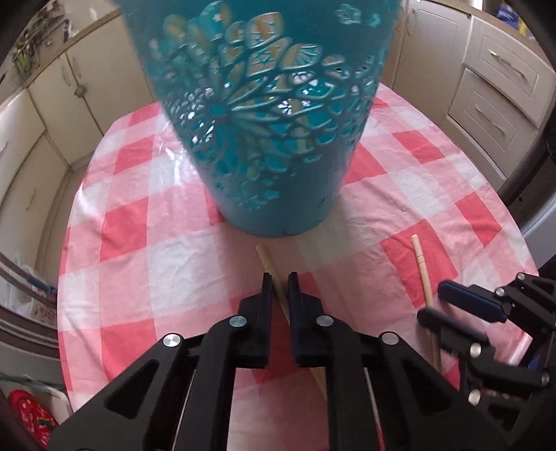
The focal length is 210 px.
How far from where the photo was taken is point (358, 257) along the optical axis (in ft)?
0.448

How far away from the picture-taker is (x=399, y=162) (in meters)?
0.186

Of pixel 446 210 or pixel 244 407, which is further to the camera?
pixel 446 210

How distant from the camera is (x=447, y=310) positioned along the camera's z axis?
0.107 meters

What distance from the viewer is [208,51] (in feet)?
0.135

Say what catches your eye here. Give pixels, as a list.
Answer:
- long stick (274, 279)

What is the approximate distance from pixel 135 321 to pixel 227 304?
2.75 inches

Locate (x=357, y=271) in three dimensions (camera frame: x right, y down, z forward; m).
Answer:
(0.054, 0.031, 0.131)

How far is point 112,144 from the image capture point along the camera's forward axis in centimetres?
22.5

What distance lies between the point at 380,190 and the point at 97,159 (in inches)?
13.71

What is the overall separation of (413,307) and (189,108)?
0.163 metres

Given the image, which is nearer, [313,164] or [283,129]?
[283,129]

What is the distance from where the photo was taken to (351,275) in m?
0.130

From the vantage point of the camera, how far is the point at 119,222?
0.515 feet

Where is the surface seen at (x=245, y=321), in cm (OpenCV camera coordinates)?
(-1.2, 3.8, 7.8)

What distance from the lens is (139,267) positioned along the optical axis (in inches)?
5.33

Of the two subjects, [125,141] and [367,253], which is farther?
[125,141]

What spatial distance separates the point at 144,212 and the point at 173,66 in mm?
147
